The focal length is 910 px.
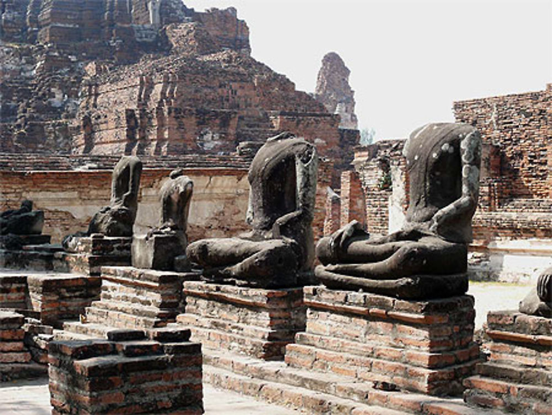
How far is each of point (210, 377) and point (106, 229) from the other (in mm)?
3222

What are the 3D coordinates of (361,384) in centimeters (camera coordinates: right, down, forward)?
(49, 101, 518)

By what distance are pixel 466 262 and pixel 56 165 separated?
10.6m

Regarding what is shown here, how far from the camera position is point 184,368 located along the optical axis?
4.79 metres

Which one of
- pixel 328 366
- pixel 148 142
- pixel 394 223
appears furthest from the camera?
pixel 148 142

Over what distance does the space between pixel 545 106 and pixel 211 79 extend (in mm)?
12023

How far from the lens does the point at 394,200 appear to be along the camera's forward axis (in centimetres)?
1661

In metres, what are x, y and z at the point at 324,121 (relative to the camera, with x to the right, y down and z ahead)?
(1.54, -2.71, 28.72)

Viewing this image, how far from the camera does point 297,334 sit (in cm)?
583

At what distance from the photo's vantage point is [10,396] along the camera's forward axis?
5984 mm

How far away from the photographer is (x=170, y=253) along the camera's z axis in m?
7.59

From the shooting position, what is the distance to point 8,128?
3100 cm

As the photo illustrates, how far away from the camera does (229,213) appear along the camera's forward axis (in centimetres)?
1532

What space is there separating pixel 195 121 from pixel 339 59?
71.1 feet

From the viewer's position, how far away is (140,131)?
26047 mm

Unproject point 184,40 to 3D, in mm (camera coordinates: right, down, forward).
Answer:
(-3813, -6939, 37688)

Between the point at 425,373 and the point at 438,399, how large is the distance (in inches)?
6.3

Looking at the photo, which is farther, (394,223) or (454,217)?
(394,223)

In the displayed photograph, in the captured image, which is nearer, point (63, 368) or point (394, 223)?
point (63, 368)

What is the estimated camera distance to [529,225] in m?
13.4

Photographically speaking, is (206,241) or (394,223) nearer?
(206,241)

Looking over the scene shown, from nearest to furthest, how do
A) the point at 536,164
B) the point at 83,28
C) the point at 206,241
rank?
the point at 206,241, the point at 536,164, the point at 83,28

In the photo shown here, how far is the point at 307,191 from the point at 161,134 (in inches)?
761
